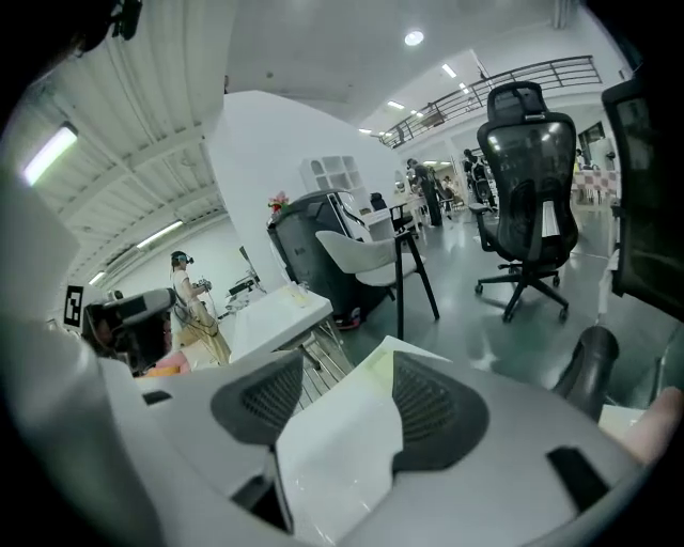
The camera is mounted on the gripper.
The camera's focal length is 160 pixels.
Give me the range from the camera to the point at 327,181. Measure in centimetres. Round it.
Around 234 cm.
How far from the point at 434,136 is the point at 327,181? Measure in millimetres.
Around 4397 mm.
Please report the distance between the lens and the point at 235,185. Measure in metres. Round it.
I'd estimate 1.18 m.
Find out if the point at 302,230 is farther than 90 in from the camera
no
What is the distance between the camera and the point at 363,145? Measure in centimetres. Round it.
The depth is 291 cm.
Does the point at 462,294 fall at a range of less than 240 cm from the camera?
yes
